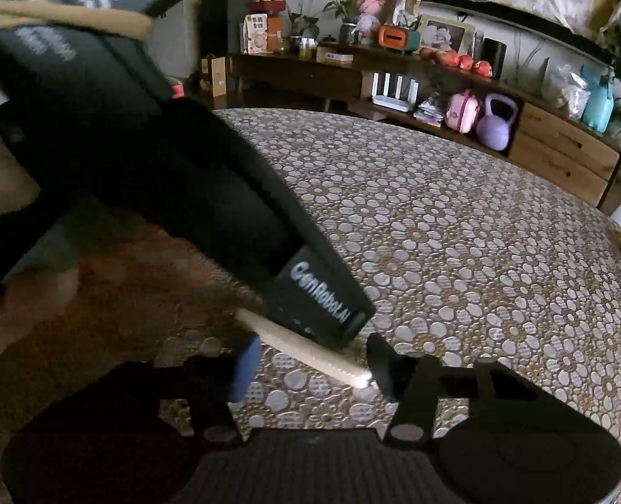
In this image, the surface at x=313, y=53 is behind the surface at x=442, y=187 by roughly 142 centimeters.
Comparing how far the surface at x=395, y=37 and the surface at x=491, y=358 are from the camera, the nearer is the surface at x=491, y=358.
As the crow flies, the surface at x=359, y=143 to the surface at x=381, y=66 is 150 centimeters.
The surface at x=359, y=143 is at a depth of 38 centimeters.
